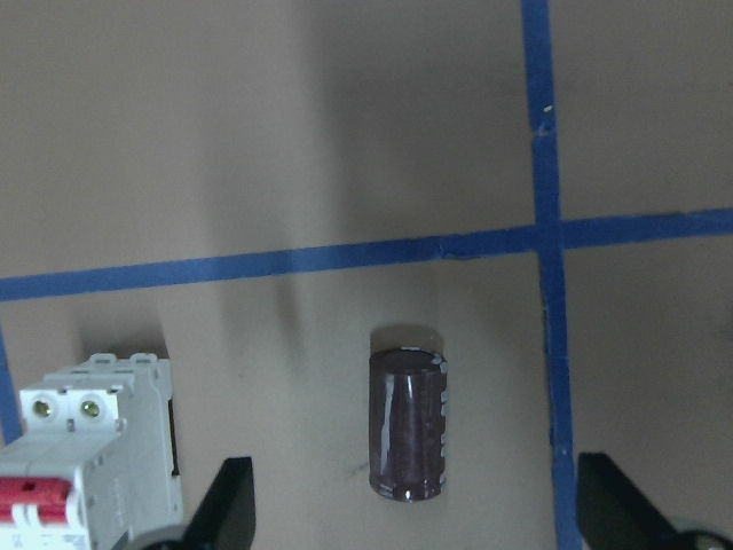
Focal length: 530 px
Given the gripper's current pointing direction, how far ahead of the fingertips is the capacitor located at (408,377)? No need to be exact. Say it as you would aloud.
Four centimetres
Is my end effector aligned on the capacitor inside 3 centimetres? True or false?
True
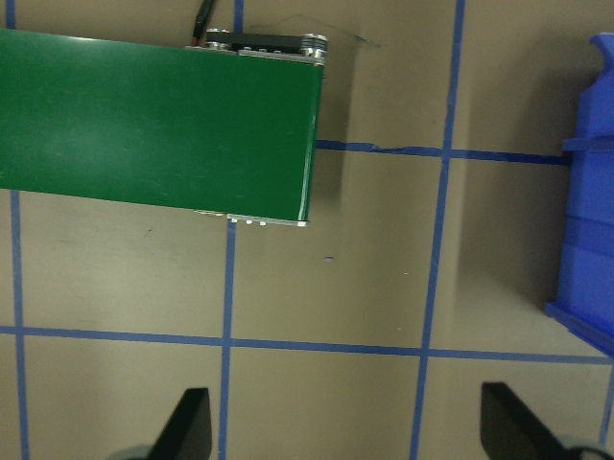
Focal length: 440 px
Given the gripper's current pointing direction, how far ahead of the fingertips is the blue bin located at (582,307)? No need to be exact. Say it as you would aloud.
Thirty-one centimetres
